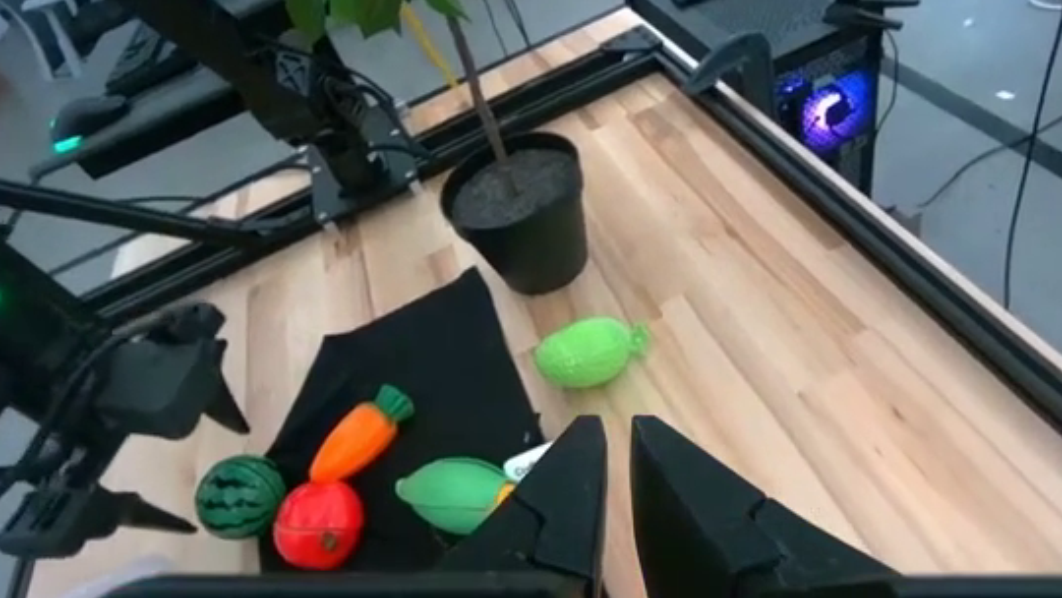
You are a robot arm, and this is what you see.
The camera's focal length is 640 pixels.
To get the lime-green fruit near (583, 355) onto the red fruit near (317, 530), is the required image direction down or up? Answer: down
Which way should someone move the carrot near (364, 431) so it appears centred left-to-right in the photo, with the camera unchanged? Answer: right
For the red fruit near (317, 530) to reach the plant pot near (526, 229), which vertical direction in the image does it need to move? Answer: up
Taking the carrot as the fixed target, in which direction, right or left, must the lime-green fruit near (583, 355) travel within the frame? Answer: left
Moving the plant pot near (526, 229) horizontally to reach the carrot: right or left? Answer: left
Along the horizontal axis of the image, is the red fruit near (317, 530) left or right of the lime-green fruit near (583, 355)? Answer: left
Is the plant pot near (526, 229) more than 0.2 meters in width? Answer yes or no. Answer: no
